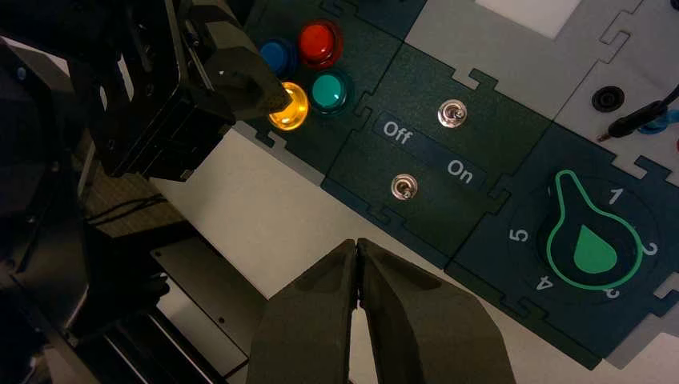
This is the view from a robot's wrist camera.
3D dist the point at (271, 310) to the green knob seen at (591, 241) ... 6.8 inches
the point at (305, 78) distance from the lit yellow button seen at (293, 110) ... 1.0 inches
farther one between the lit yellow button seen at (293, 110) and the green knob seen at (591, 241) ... the lit yellow button
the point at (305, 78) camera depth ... 9.2 inches
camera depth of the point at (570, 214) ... 6.9 inches
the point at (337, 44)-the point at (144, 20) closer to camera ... the point at (144, 20)
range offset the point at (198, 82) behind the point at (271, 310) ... 1.9 inches
